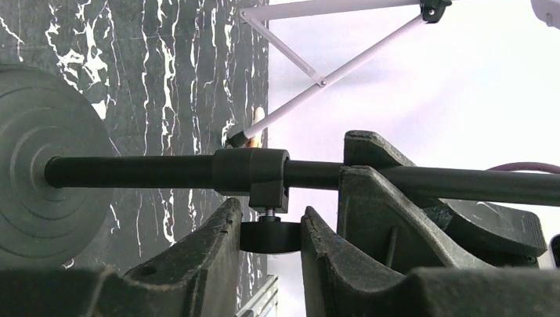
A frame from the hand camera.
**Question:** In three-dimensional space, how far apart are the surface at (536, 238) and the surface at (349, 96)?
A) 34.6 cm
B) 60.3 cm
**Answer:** B

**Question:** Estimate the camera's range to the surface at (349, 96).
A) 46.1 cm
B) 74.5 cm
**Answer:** B

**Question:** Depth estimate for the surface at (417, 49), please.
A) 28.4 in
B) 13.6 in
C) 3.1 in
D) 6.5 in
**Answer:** A

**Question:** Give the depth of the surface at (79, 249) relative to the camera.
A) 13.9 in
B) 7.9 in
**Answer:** B

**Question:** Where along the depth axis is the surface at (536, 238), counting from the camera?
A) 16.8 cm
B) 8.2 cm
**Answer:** A

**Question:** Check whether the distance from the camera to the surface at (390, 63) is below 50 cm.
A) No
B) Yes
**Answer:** A

